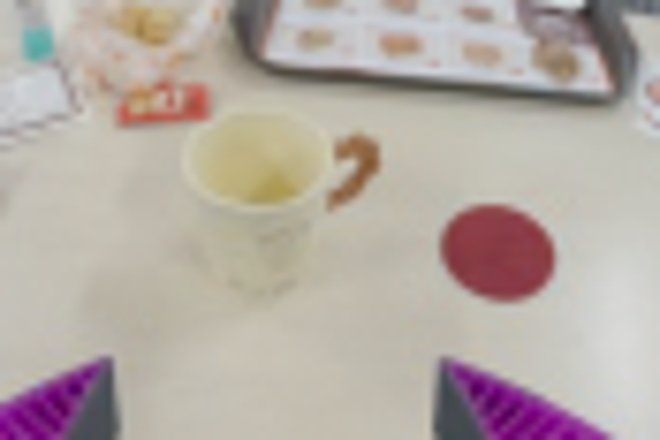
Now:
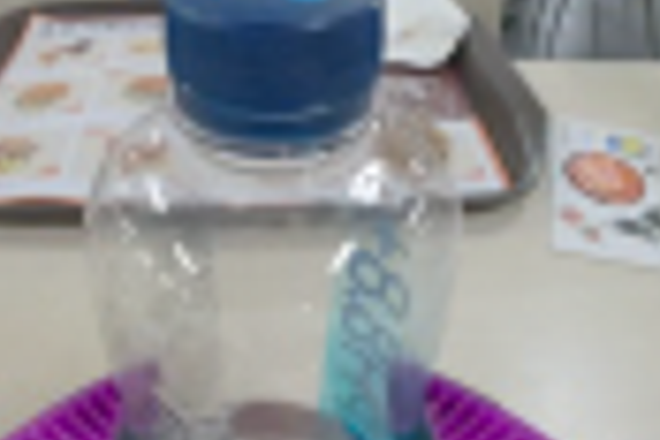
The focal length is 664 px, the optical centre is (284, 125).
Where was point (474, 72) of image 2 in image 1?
[598, 18]
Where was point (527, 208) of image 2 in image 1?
[621, 106]
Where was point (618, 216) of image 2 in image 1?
out of view
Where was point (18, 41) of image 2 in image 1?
out of view
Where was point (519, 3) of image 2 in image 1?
out of view
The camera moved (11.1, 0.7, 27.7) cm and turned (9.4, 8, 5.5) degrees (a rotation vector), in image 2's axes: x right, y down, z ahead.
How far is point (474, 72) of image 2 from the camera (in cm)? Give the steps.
Match in image 1: (598, 18)
Lens distortion: too large to triangulate
Depth ≈ 47.7 cm
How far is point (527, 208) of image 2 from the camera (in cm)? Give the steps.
Match in image 1: (621, 106)
Lens distortion: too large to triangulate
Depth ≈ 37.5 cm
